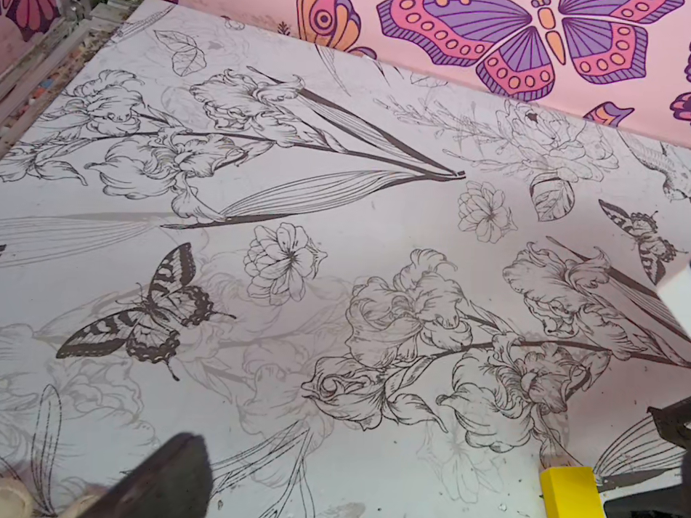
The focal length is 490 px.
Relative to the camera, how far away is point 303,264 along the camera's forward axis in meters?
0.37

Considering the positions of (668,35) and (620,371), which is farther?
(668,35)

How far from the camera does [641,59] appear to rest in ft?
1.55

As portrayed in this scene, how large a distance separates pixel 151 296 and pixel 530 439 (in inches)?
10.12

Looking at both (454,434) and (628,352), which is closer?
(454,434)

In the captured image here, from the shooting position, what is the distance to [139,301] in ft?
1.13

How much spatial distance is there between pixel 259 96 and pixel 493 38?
0.830ft

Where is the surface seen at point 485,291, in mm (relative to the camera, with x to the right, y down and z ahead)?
(111, 24, 375)

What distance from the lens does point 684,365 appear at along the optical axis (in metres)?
0.36

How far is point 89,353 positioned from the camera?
1.069 feet

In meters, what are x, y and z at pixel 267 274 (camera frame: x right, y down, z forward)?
(-0.050, 0.007, 0.365)

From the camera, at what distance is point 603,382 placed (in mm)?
344

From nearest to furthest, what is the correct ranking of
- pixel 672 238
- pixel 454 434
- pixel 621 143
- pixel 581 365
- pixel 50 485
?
pixel 50 485 → pixel 454 434 → pixel 581 365 → pixel 672 238 → pixel 621 143

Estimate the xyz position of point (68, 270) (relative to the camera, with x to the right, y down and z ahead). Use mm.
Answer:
(-166, 3, 351)

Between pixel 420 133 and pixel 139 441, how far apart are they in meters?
0.31

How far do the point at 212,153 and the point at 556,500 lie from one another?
33.8 cm

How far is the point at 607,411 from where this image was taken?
0.33 metres

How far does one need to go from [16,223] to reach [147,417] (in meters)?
0.15

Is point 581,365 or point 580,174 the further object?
point 580,174

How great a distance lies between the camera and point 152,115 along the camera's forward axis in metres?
0.43

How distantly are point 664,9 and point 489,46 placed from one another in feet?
0.61

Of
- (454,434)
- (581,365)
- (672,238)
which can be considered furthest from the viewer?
(672,238)

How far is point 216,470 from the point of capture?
298 millimetres
